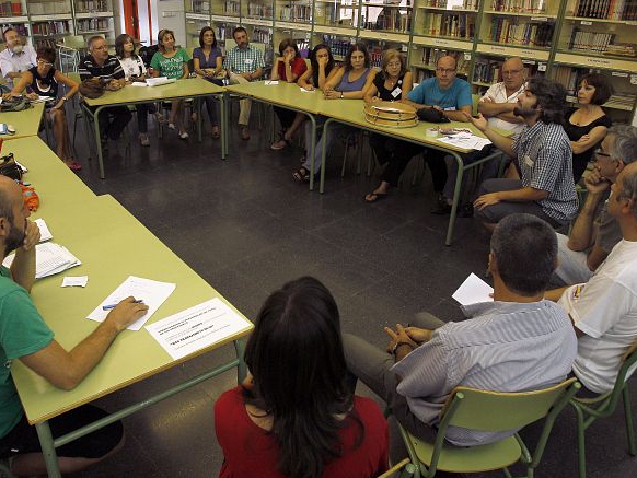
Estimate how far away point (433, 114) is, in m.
4.371
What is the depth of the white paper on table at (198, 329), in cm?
180.0
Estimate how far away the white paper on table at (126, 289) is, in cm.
199.3
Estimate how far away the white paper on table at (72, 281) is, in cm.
207.0
